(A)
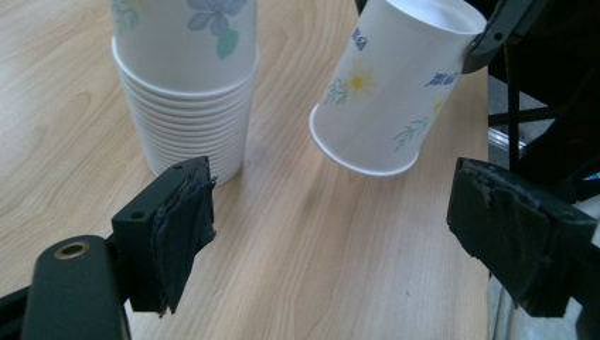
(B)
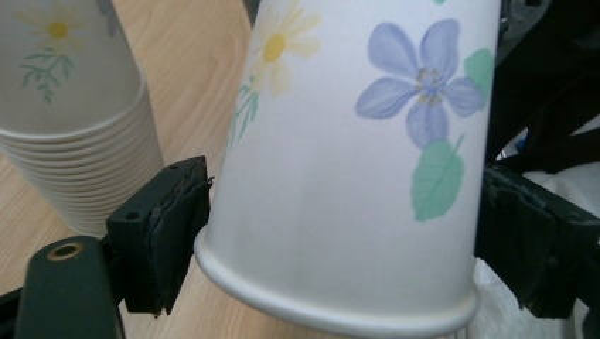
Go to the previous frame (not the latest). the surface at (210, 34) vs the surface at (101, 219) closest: The surface at (210, 34)
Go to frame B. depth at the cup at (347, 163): 5.5 centimeters
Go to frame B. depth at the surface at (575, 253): 6.7 centimeters
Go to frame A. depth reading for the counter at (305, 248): 21.7 centimeters
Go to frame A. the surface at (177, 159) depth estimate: 18.6 centimeters
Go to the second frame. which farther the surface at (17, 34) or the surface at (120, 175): The surface at (120, 175)
